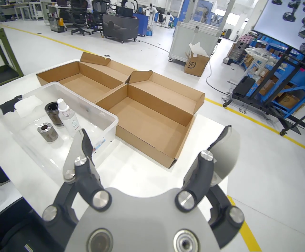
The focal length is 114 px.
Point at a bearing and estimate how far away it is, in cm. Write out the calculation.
Location: (53, 114)
Endpoints: (50, 102), (56, 126)
Span in the image = √((56 - 50)² + (126 - 102)²) = 25 px
Physical span ≈ 8.0 cm
Distance from the camera = focal length · physical span / span in the image = 114 · 8.0 / 25 = 36.5 cm
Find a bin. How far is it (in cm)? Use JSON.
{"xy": [104, 114], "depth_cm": 35.0}
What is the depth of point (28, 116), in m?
0.355
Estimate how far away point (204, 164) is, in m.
0.076
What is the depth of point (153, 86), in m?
0.591
